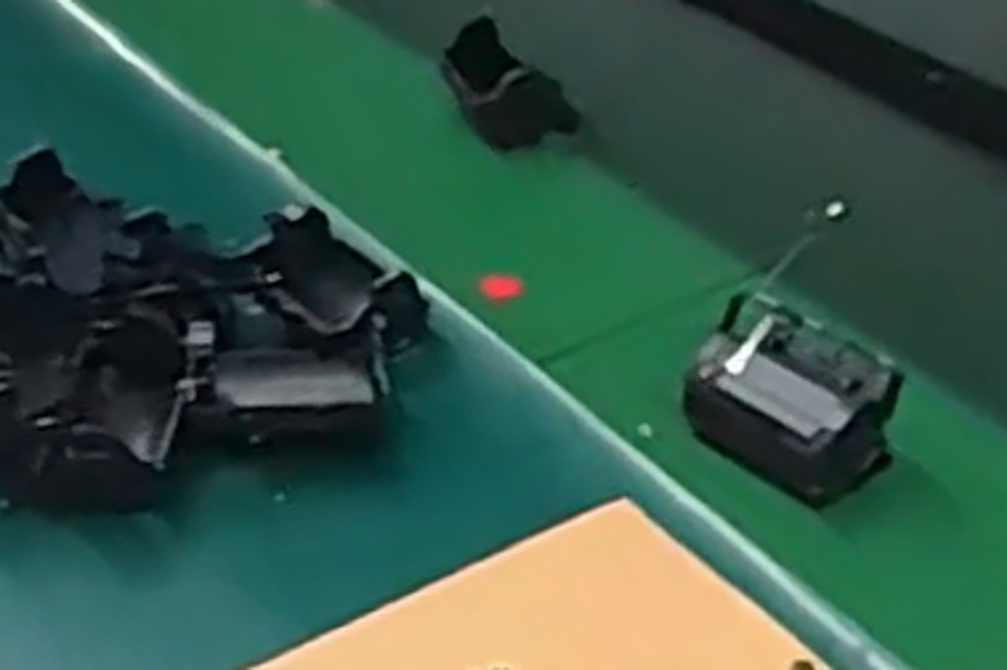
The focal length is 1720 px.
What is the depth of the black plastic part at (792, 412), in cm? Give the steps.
Edges: (695, 354), (891, 459)
Real span ≈ 7.9 cm
Apparent span = √((891 - 695)² + (459 - 354)²) = 222 px
Distance = focal length · real span / apparent span = 1720 · 7.9 / 222 = 61.2 cm
